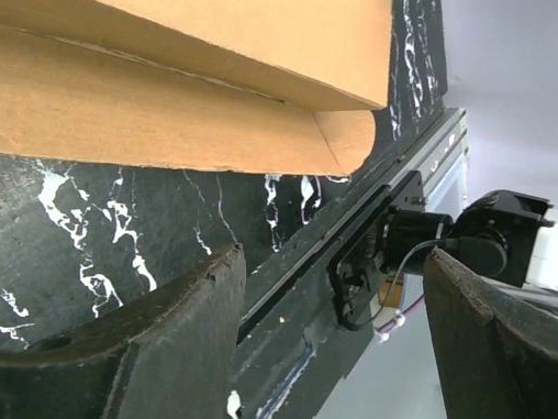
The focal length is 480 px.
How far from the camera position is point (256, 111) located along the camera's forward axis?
0.282 meters

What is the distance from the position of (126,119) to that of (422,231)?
30.4 cm

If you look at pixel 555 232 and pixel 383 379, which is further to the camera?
pixel 383 379

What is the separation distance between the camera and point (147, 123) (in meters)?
0.208

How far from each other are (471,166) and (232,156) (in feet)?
1.769

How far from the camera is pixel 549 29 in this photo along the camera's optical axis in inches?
20.85

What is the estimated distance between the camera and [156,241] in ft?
0.822

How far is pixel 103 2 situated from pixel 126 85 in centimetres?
6.5

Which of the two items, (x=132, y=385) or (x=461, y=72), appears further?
(x=461, y=72)

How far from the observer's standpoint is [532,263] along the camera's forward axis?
364 mm

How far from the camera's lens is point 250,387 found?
0.326 meters

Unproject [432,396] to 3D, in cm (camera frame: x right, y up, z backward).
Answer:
(21.8, -26.6, -65.5)

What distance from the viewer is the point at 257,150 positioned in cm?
26.2

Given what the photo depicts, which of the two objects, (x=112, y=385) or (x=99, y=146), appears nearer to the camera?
(x=112, y=385)

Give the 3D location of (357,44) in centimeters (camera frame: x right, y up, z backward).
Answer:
(4.6, 9.6, -27.1)

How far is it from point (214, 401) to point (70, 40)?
152 millimetres

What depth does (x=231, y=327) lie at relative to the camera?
0.433 feet

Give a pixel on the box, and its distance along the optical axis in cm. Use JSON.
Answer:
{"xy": [135, 32], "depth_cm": 17.6}
